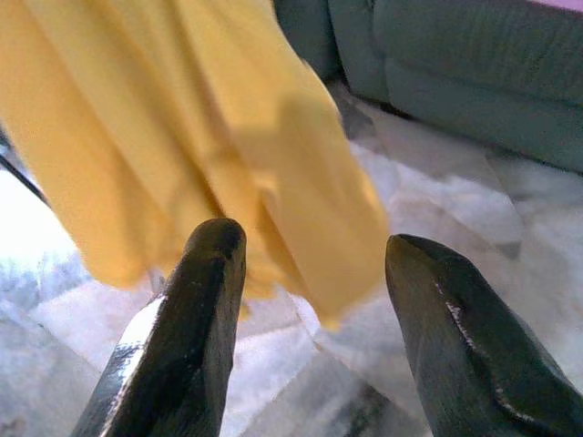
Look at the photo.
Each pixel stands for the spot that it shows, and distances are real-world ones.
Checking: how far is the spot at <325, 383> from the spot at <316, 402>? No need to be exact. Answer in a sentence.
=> The vector from the spot at <325, 383> to the spot at <316, 402> has a length of 39 mm.
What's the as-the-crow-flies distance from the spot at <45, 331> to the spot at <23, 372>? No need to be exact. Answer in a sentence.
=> Between the spot at <45, 331> and the spot at <23, 372>, the distance is 98 mm.
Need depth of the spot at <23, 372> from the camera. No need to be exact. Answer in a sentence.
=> Measured from the camera, the spot at <23, 372> is 862 mm away.
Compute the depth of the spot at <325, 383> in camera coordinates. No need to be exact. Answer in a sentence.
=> In this image, the depth of the spot at <325, 383> is roughly 722 mm.
